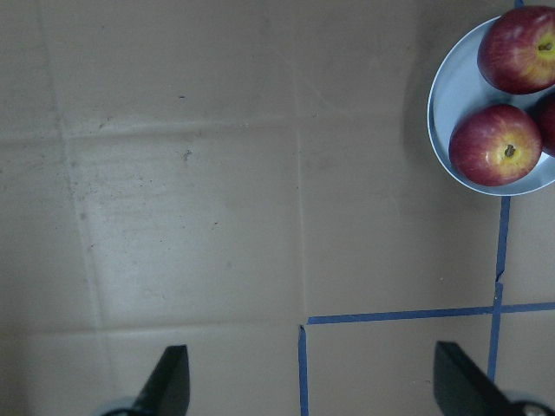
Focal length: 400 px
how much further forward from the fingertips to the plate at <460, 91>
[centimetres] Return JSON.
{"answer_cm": 27.7}

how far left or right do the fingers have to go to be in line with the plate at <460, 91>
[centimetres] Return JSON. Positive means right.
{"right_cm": 17.4}

